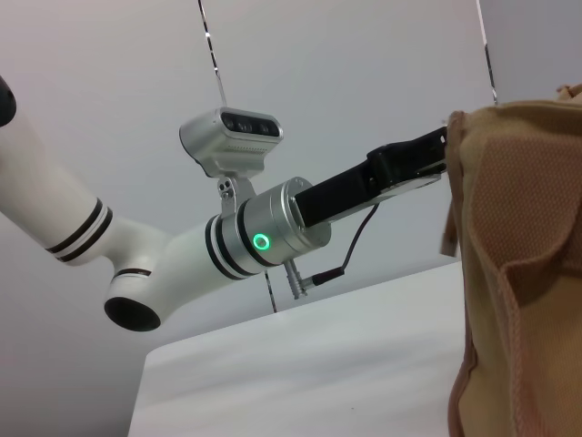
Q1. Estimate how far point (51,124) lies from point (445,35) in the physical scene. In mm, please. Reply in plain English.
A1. Taking depth into account, point (445,35) and point (51,124) are 577 mm apart.

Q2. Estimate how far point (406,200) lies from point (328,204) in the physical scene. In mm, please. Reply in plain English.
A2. Taking depth into account, point (328,204) and point (406,200) are 461 mm apart.

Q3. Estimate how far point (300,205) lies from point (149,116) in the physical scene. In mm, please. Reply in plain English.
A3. Taking depth into account, point (149,116) and point (300,205) are 428 mm apart.

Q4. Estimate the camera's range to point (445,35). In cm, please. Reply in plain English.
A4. Point (445,35) appears at a camera distance of 82.7 cm.

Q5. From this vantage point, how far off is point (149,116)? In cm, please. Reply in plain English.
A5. Point (149,116) sits 77.6 cm from the camera.

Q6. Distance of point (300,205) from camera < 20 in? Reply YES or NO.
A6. YES.

